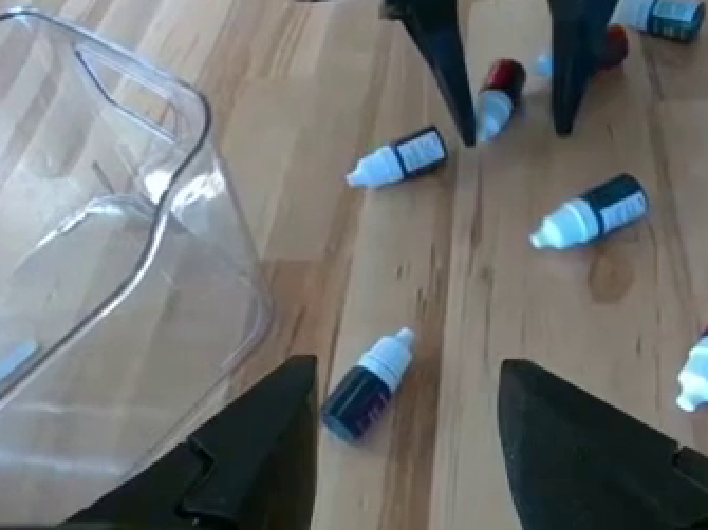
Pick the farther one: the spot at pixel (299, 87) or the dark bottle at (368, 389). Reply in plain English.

I'd go with the spot at pixel (299, 87).

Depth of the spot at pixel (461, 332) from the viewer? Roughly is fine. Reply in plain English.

Around 28 centimeters.

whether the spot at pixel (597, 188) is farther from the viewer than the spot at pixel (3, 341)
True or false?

False.

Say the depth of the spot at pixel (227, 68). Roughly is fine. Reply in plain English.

About 43 centimeters.

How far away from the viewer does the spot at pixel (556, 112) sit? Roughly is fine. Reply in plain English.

The camera is 32 centimeters from the spot at pixel (556, 112).

